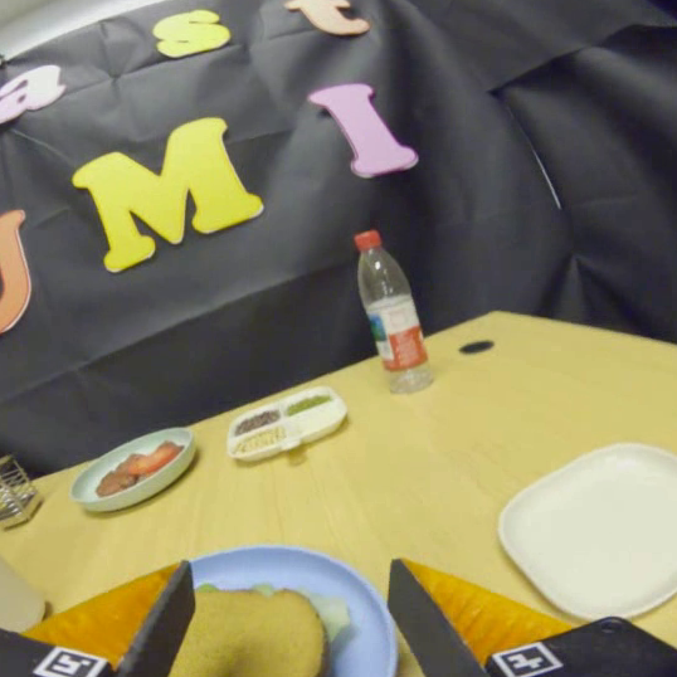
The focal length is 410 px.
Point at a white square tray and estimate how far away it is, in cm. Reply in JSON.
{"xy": [623, 529], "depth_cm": 16.7}
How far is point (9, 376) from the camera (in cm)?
75.5
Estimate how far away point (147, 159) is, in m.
0.708
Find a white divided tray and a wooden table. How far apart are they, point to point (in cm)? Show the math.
White divided tray: at (287, 422), depth ≈ 54.9 cm
Wooden table: at (441, 469), depth ≈ 33.6 cm
Difference across the image ≈ 14.5 cm
Depth difference = 54.9 - 33.6 = 21.3 cm
Distance = √(difference across the image² + depth difference²) = √(14.5² + 21.3²) = 25.8 cm
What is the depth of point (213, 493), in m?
0.440
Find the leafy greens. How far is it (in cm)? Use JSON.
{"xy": [330, 612], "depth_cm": 18.4}
